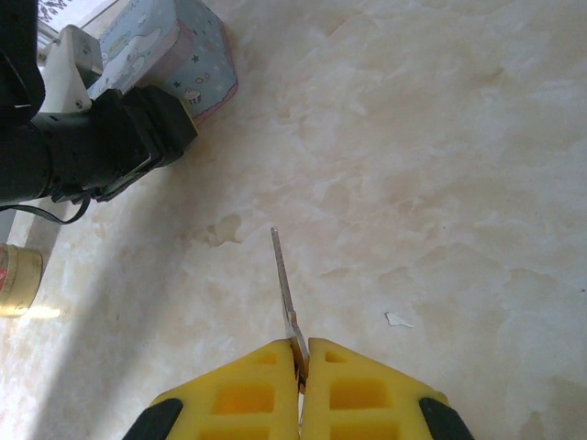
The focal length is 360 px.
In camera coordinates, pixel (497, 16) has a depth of 8.6 inches.
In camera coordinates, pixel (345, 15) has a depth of 11.6 inches.
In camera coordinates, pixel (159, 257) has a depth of 13.7 inches.
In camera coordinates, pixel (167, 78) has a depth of 12.2 inches.
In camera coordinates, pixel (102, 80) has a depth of 13.6 inches.
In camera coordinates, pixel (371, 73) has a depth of 10.3 inches.
